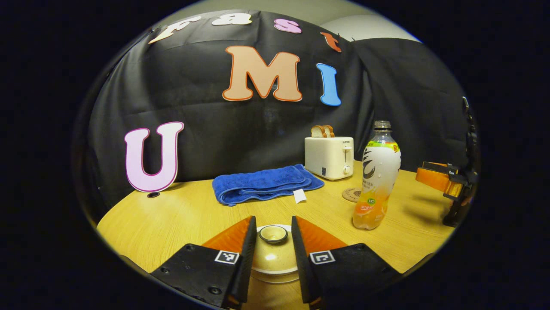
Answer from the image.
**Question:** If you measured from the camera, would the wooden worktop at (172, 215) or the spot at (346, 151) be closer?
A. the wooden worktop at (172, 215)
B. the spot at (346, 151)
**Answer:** A. the wooden worktop at (172, 215)

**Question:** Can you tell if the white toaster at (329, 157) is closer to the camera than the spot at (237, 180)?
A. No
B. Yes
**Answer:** A. No

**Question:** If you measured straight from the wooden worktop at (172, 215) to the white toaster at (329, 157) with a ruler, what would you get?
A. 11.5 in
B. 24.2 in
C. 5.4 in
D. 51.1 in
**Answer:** B. 24.2 in

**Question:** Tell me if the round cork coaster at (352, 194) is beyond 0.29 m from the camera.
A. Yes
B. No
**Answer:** A. Yes

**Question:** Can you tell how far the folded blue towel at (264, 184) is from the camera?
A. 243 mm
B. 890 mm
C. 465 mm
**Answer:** C. 465 mm

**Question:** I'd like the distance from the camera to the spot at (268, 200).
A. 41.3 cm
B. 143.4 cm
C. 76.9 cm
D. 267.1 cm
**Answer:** A. 41.3 cm

